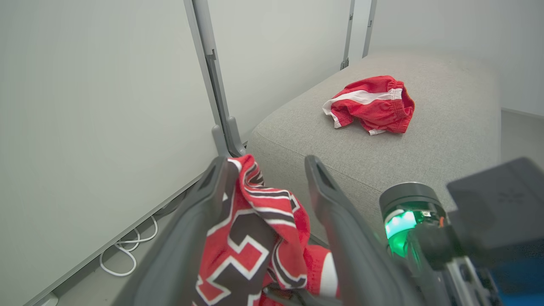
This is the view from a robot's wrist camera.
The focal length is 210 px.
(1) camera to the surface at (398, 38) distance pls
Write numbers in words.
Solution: One hundred twenty-one centimetres
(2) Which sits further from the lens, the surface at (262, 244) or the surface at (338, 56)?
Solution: The surface at (338, 56)
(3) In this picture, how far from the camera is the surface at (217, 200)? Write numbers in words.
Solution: Nine centimetres
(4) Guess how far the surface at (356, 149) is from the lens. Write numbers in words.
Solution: Forty-four centimetres
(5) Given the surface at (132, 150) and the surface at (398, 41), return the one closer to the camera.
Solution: The surface at (132, 150)
